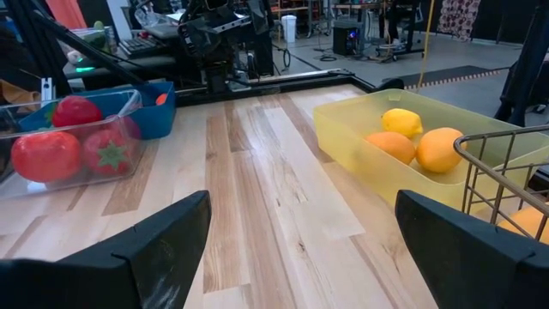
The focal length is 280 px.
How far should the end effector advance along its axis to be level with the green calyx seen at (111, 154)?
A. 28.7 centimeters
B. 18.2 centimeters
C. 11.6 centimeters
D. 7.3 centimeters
A
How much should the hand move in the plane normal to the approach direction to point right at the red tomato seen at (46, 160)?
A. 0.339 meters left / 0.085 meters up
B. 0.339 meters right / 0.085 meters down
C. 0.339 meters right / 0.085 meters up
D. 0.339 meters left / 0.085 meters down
D
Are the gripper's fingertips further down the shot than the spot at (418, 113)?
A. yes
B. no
A
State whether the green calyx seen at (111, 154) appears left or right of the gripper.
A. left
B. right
A
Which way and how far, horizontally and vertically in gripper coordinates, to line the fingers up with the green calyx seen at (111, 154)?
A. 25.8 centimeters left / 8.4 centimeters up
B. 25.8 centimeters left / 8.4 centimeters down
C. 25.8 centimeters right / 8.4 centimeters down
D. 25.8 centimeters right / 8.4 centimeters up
B
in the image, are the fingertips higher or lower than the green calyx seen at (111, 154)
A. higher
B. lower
B
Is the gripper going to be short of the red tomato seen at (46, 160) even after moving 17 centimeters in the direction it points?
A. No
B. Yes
B
